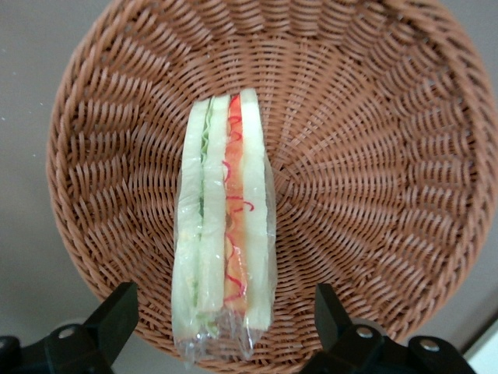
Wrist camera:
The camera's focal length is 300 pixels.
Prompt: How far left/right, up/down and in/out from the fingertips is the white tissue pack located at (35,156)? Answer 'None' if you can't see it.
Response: None

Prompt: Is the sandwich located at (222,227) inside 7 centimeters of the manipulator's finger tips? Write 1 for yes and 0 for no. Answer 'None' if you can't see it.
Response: 1

